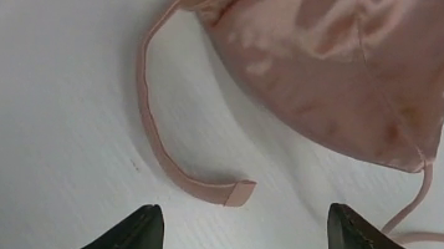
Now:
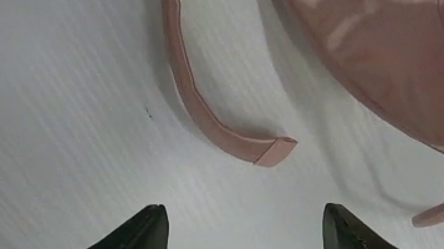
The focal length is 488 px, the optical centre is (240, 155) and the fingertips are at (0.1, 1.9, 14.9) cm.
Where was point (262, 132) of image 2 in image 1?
[226, 178]
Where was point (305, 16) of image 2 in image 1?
[256, 85]
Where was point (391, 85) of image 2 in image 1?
[334, 124]
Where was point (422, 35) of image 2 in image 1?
[351, 87]
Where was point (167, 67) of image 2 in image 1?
[143, 137]
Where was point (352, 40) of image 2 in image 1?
[298, 96]
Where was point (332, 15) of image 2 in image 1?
[279, 81]
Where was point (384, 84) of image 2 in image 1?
[329, 124]
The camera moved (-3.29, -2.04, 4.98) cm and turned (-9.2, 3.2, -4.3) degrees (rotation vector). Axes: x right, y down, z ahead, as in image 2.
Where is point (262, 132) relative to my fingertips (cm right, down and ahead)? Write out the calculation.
Match in image 1: (226, 178)
Lens distortion: small
Corrected for the turn = (226, 178) rotated by (9.2, -3.2, 4.3) degrees = (200, 97)
Disparity in x = 200 - 262 = -62 px
Pixels from centre = 200 - 240 = -40 px
Depth = (focal length * move right - pixels from centre * move ahead) / disparity = (488 * (-3.29) - (-40) * 4.98) / (-62) = (-1605.52 - (-199.2)) / (-62) = -1406.32 / (-62) = 22.7 cm
Right of the camera = (x - centre x) * depth / focal length = (262 - 240) * 22.7 / 488 = 1.0 cm
Down from the camera = (y - centre y) * depth / focal length = (132 - 155) * 22.7 / 488 = -1.1 cm
From the fingertips = (right, down, depth) - fingertips = (1.0, -1.1, 22.7) - (0.1, 1.9, 14.9) = (0.9, -3.0, 7.8) cm
Between the fingers? no
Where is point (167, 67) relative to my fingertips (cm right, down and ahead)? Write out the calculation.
Match in image 1: (143, 137)
Lens distortion: small
Corrected for the turn = (143, 137) rotated by (9.2, -3.2, 4.3) degrees = (117, 48)
Disparity in x = 117 - 167 = -50 px
Pixels from centre = 117 - 240 = -123 px
Depth = (focal length * move right - pixels from centre * move ahead) / disparity = (488 * (-3.29) - (-123) * 4.98) / (-50) = (-1605.52 - (-612.54)) / (-50) = -992.98 / (-50) = 19.9 cm
Right of the camera = (x - centre x) * depth / focal length = (167 - 240) * 19.9 / 488 = -3.0 cm
Down from the camera = (y - centre y) * depth / focal length = (67 - 155) * 19.9 / 488 = -3.6 cm
From the fingertips = (right, down, depth) - fingertips = (-3.0, -3.6, 19.9) - (0.1, 1.9, 14.9) = (-3.1, -5.5, 5.0) cm
Between the fingers? no
